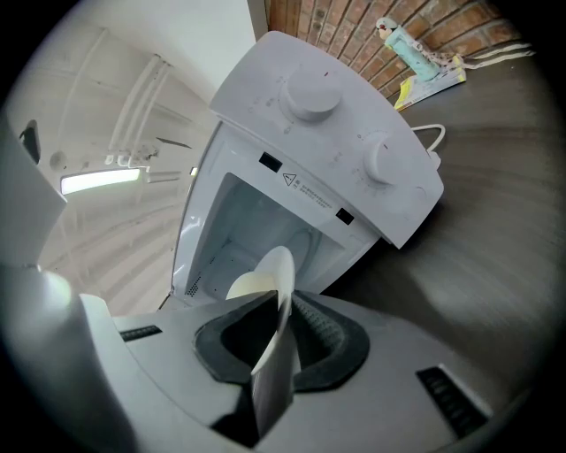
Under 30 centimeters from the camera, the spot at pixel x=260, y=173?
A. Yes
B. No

A

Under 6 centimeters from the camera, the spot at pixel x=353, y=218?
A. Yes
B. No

B

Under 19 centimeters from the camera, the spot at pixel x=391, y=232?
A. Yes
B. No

A

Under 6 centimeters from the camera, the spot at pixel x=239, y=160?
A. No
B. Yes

A

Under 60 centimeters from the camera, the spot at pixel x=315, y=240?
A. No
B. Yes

B

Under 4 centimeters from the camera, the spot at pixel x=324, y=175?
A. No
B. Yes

A

